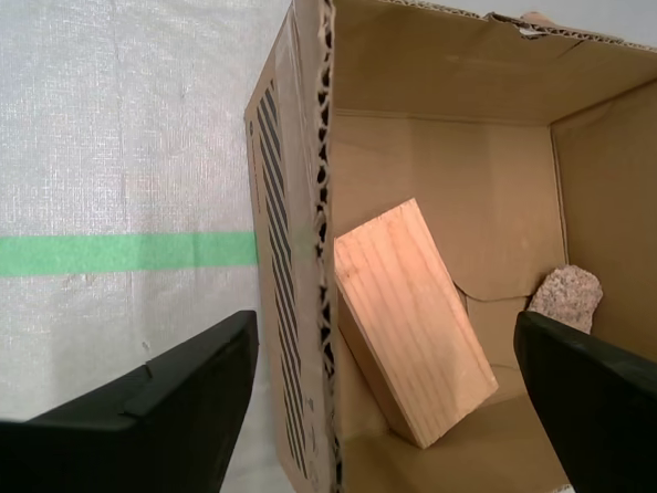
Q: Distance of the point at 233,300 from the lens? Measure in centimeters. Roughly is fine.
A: 22 cm
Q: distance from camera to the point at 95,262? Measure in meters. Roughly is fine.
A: 0.20 m
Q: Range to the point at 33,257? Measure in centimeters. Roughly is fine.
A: 20 cm
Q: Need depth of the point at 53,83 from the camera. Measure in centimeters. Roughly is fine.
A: 21 cm
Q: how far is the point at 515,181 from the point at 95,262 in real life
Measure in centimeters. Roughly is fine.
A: 25 cm
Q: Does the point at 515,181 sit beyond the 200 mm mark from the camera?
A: Yes
